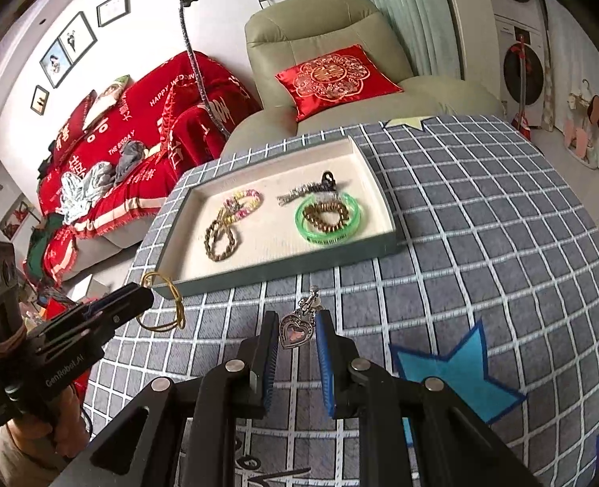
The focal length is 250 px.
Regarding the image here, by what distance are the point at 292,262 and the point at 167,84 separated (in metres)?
1.61

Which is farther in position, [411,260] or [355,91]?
[355,91]

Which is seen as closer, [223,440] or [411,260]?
[223,440]

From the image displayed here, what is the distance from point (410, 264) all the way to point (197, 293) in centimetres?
23.9

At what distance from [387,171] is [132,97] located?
1.76m

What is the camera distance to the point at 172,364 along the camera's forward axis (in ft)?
0.73

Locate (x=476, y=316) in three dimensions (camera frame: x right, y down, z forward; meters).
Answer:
(0.153, 0.060, 0.163)

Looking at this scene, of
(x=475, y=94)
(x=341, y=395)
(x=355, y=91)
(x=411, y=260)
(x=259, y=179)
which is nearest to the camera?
(x=341, y=395)

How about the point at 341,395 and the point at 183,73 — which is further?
the point at 183,73

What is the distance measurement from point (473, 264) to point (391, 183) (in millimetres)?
151

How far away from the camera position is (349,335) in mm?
194

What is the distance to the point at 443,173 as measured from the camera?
0.928ft

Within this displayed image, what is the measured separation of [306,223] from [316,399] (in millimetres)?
186

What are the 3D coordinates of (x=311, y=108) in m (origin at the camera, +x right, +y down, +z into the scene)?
(0.045, -0.490, 0.794)

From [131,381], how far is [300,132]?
78.3cm

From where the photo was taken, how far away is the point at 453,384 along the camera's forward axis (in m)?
0.14

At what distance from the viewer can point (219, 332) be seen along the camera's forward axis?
234 millimetres

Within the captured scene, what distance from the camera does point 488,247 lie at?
19.7cm

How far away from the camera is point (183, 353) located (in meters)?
0.23

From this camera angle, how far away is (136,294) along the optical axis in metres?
0.15

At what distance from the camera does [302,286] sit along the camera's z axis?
0.24m

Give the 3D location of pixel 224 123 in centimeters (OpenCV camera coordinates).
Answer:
(-36.1, -59.0, 105.5)

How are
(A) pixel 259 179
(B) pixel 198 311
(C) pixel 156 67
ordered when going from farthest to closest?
(C) pixel 156 67
(A) pixel 259 179
(B) pixel 198 311
